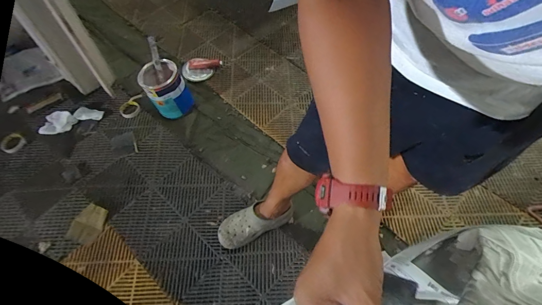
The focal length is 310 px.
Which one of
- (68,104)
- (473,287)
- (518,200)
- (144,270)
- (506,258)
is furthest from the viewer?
(68,104)

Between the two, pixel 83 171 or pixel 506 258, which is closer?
pixel 506 258

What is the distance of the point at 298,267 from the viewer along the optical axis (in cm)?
104.7

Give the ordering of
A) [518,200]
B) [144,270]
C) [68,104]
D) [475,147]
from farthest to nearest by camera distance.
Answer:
[68,104] > [518,200] > [144,270] > [475,147]

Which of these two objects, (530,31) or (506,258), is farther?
(506,258)

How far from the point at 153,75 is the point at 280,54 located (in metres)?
0.663

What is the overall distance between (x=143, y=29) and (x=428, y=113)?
5.610ft

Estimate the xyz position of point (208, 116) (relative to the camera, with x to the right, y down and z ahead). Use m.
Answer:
(-0.281, -0.162, 1.391)

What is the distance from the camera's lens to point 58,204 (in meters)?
1.126

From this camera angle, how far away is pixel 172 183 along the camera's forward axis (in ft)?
4.005

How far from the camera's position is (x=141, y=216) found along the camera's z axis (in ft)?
3.757

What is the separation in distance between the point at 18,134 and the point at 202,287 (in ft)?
3.384

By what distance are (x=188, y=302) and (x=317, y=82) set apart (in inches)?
36.75

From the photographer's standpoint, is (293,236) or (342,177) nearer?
(342,177)

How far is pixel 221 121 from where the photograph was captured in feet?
4.578

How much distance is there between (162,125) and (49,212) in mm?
524

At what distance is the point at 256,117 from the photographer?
4.672ft

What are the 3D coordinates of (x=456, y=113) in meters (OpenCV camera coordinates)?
(0.284, -0.060, 0.469)

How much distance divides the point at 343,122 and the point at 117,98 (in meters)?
1.346

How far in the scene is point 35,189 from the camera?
115.9cm

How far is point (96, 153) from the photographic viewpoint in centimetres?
126.1

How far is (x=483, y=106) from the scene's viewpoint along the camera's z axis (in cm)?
43.9

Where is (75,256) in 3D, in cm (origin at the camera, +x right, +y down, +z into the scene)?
(-67.9, 36.1, 106.6)
